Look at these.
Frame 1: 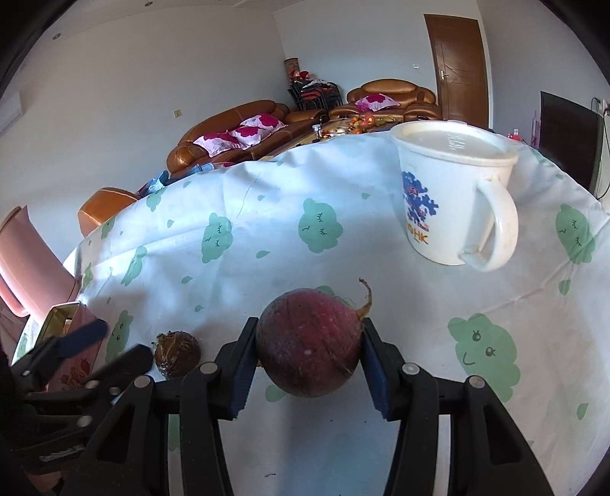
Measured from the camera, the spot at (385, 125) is 167 cm away.
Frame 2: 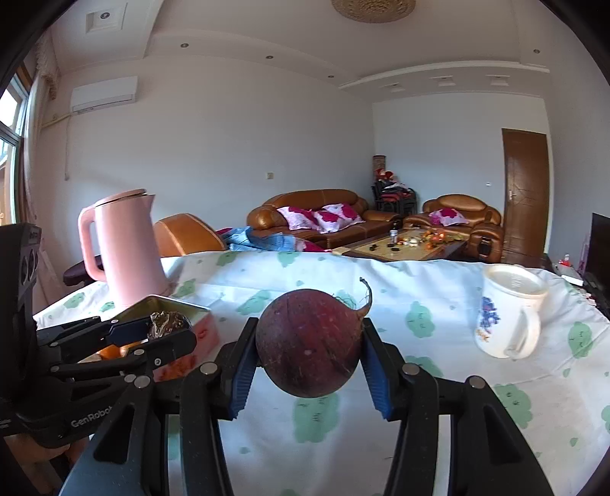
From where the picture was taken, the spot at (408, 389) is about 6 cm away.
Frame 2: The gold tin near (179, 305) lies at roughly 31 cm from the camera.
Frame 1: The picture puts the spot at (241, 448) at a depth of 10 cm.
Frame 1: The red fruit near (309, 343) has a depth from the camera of 9 cm.
